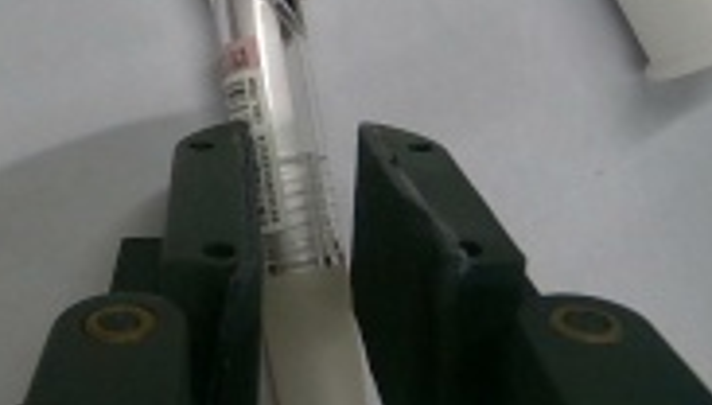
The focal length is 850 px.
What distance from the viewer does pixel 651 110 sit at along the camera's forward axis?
0.159 m

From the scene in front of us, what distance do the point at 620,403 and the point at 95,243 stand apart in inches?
2.38

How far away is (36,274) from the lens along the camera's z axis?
0.306ft

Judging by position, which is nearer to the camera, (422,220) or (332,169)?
(422,220)

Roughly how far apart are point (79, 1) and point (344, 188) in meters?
0.040

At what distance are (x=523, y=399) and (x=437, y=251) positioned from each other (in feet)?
0.048

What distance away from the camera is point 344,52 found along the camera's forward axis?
0.398 ft

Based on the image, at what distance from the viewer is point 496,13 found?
0.457ft

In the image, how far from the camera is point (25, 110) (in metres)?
0.095

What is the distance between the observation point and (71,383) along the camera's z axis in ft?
0.201

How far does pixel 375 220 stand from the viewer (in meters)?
0.091

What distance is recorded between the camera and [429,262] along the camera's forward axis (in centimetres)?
7.9

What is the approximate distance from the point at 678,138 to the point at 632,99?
1.3 centimetres

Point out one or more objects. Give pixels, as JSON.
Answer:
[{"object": "clear pen", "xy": [258, 17]}]

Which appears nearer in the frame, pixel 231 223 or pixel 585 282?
pixel 231 223

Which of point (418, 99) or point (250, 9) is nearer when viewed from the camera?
point (250, 9)

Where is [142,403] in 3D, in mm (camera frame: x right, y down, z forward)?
(-16, 15, 61)

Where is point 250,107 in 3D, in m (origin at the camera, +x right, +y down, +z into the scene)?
(-0.013, -0.012, 0.101)
